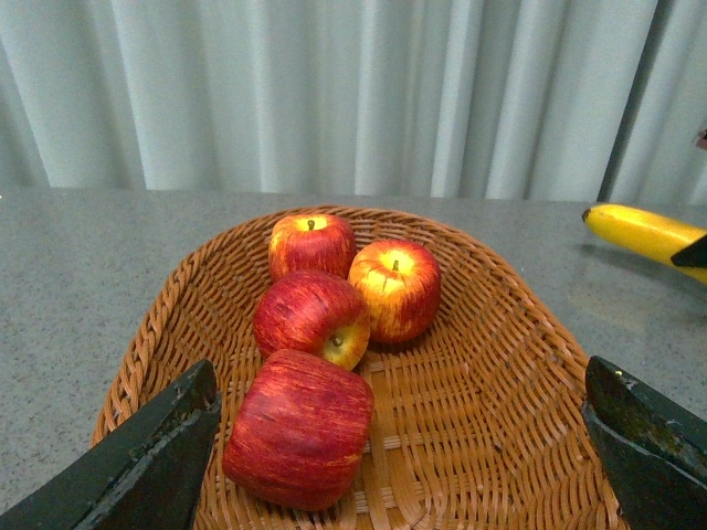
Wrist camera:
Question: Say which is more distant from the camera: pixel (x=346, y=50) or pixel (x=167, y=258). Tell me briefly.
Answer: Comparing pixel (x=167, y=258) and pixel (x=346, y=50), the more distant object is pixel (x=346, y=50).

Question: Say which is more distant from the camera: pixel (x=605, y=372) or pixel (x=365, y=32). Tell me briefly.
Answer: Comparing pixel (x=365, y=32) and pixel (x=605, y=372), the more distant object is pixel (x=365, y=32).

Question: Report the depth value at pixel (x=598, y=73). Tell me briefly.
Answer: From where the picture was taken, pixel (x=598, y=73) is about 55.3 cm away.

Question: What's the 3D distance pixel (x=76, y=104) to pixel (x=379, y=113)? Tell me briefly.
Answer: The segment joining pixel (x=76, y=104) and pixel (x=379, y=113) has a length of 40.3 cm.

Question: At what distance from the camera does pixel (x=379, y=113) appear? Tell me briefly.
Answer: Pixel (x=379, y=113) has a depth from the camera of 57.6 cm.

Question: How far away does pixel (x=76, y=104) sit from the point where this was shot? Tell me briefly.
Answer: The distance between the lens and pixel (x=76, y=104) is 58.2 cm.

